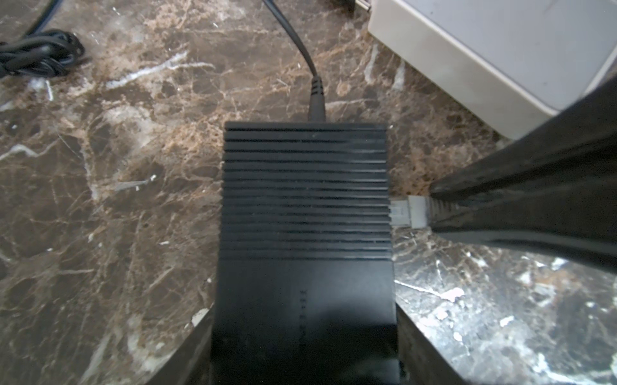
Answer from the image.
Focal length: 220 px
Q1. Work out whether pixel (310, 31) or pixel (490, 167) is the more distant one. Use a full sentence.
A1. Measured from the camera, the farther of pixel (310, 31) and pixel (490, 167) is pixel (310, 31).

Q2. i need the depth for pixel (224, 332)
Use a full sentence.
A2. Looking through the camera, pixel (224, 332) is about 0.074 metres away.

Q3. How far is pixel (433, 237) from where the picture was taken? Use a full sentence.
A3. Relative to the camera, pixel (433, 237) sits at a depth of 0.106 metres.

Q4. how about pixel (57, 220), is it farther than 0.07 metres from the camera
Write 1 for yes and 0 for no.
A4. 1

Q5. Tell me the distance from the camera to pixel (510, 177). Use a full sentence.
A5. The picture puts pixel (510, 177) at a depth of 0.066 metres.

